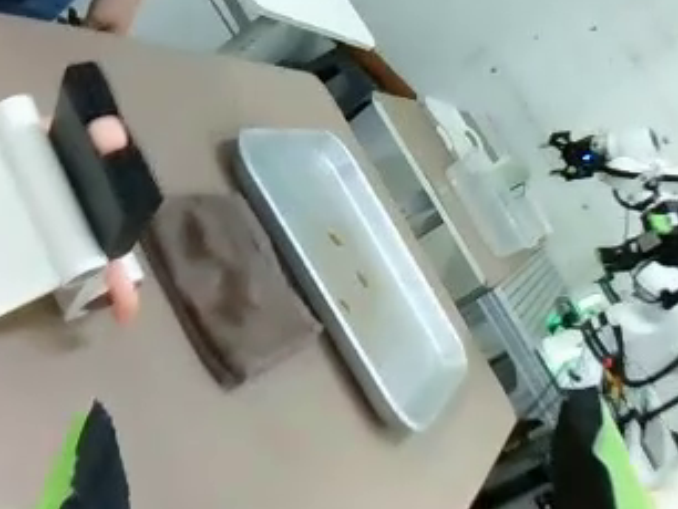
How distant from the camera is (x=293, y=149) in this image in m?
0.95

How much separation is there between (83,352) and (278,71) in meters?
0.67

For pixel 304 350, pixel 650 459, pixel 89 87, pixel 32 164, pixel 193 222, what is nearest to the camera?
pixel 89 87

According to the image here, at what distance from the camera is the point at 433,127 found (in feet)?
7.89

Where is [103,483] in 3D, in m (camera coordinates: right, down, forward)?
(-0.037, 0.037, 0.121)

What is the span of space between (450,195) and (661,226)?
112.4cm

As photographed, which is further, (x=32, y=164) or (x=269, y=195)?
(x=269, y=195)

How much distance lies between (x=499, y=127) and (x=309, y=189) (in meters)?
2.91

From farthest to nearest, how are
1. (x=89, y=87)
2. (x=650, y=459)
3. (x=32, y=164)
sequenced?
(x=650, y=459)
(x=32, y=164)
(x=89, y=87)

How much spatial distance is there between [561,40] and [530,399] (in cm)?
210.5

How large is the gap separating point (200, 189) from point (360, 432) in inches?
10.70

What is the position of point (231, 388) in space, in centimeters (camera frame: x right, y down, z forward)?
(-8.2, 10.5, 61.4)

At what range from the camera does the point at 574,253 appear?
3509mm

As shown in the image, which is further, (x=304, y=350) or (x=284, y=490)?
(x=304, y=350)

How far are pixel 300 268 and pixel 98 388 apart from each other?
12.32 inches

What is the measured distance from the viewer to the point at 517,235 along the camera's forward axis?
2.18 meters

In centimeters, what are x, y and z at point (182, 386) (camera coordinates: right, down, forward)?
(-11.1, 9.6, 56.6)

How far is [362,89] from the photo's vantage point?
3.52 meters

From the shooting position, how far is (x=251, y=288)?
695 mm

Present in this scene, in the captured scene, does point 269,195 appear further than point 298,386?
Yes

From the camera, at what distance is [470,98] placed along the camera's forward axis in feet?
12.24

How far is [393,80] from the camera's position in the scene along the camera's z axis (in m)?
3.60

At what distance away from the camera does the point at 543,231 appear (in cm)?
244.0
